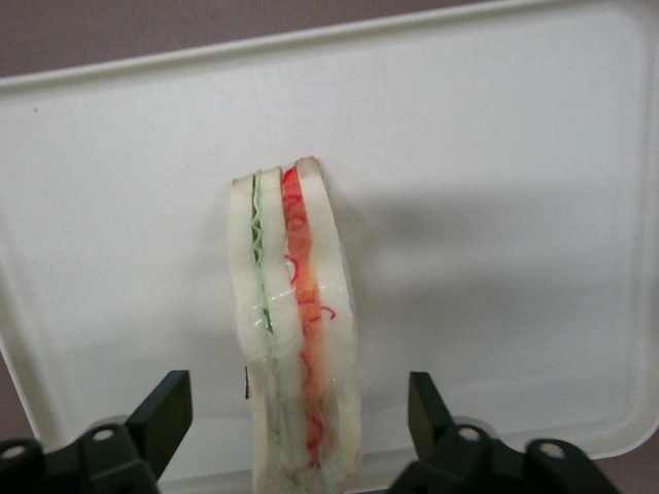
Prompt: how far is the tray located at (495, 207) in front of gripper along the direction its pointing
Response: 6.7 cm

Prompt: I'd like the distance from the camera to the sandwich.
Response: 16.1 cm

Prompt: How far is the sandwich displaced vertically from the end effector's aim, in the end effector frame?
Response: 2.1 cm up

